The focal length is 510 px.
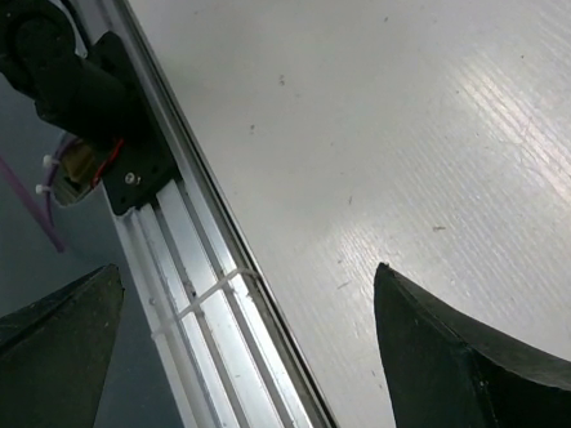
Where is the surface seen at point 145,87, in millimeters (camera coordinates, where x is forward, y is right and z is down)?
(451, -127, -114)

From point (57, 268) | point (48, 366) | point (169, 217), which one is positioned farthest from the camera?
point (57, 268)

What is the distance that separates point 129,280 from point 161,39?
22.7 cm

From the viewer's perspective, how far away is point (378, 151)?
0.319 m

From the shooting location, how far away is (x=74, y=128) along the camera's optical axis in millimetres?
412

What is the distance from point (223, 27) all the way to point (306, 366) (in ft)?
0.929

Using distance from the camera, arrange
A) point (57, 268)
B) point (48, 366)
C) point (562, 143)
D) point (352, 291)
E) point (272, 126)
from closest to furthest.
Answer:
point (48, 366)
point (562, 143)
point (352, 291)
point (272, 126)
point (57, 268)

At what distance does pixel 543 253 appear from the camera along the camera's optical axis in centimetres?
25.5

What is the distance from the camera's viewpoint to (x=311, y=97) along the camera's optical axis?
14.08 inches

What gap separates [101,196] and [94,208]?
13 mm

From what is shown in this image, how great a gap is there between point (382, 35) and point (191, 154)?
173 millimetres

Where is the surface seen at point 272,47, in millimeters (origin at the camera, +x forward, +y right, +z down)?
(390, -10, -128)

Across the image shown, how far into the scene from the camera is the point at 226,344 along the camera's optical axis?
34.0 cm

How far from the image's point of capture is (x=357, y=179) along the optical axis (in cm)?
32.1

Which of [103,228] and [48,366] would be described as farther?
[103,228]

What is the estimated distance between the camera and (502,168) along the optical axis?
27.6 cm

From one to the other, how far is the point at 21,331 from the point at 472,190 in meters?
0.246

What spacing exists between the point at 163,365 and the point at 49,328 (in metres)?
0.285

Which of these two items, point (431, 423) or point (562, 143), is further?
point (562, 143)

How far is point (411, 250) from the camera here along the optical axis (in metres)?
0.291

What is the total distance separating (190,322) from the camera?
361mm

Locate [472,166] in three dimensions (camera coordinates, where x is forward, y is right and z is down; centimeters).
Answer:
(28.5, 10.3, -2.6)

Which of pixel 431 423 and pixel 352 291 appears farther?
pixel 352 291
